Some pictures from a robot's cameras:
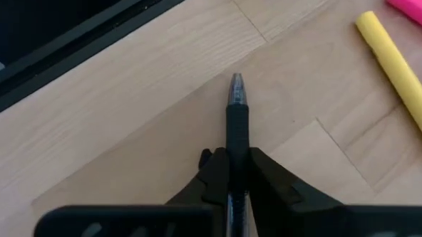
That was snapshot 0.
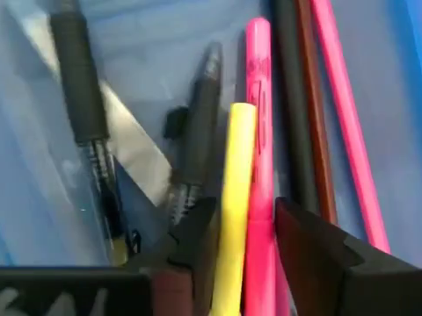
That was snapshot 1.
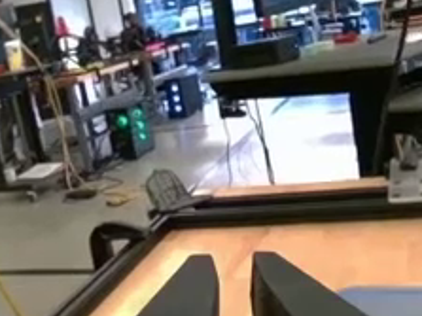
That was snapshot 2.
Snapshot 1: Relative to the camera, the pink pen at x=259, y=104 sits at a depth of 9.8 centimeters.
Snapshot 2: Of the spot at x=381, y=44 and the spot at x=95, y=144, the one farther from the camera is the spot at x=95, y=144.
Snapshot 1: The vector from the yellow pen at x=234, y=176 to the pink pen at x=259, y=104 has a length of 2.6 centimeters.
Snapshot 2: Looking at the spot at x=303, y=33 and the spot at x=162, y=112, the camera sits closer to the spot at x=303, y=33.
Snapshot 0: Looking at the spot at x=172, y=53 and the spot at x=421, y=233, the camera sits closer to the spot at x=421, y=233.
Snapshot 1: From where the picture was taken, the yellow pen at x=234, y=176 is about 9.5 centimeters away.
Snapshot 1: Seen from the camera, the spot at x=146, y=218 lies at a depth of 10.5 centimeters.
